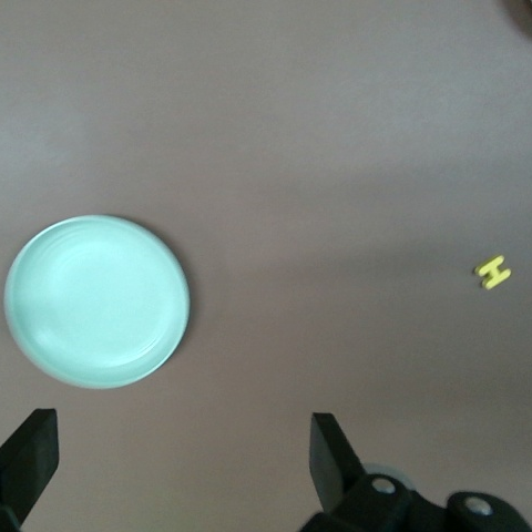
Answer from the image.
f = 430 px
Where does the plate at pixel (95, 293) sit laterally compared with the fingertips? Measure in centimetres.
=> left by 12
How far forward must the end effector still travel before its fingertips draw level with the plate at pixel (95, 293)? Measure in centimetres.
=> 33
